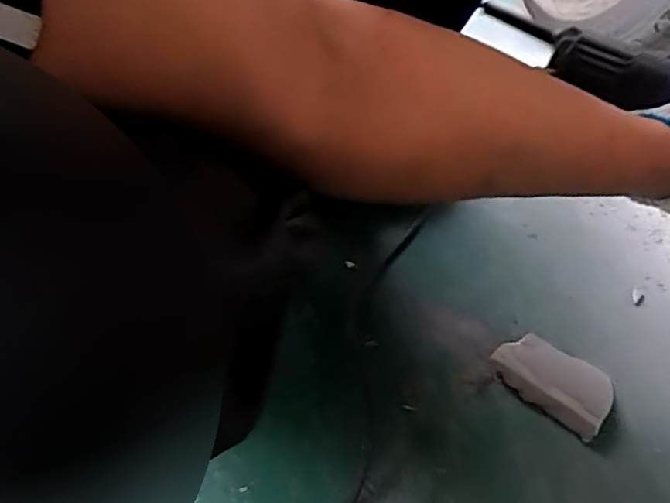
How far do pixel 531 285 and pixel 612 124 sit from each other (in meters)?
0.276

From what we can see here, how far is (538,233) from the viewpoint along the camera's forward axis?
0.641m

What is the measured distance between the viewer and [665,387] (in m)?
0.518

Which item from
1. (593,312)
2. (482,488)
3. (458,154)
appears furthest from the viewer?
(593,312)

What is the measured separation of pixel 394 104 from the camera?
0.273m

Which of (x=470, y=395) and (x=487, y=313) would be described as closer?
(x=470, y=395)

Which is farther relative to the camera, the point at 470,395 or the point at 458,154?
the point at 470,395

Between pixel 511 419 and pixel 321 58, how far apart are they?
1.191ft

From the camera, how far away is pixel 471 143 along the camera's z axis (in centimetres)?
29.4

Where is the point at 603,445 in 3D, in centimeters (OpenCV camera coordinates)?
(21.9, 15.8, 48.6)

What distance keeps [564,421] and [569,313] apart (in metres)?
0.118

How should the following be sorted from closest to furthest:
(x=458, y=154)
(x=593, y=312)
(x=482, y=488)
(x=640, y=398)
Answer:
(x=458, y=154), (x=482, y=488), (x=640, y=398), (x=593, y=312)

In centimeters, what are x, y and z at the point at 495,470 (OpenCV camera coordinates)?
(12.7, 17.4, 47.2)

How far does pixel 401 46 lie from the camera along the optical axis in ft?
0.932

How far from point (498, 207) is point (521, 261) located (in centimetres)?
7.1

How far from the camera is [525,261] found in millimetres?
620

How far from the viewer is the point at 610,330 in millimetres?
561

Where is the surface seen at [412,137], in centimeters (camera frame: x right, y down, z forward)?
(3.6, -5.3, 27.8)

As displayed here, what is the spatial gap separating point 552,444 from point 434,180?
0.971 feet

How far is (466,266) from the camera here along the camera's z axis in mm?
616

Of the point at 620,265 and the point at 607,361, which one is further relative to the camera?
the point at 620,265

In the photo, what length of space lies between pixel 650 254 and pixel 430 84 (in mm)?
446

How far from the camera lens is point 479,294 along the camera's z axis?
0.593 meters
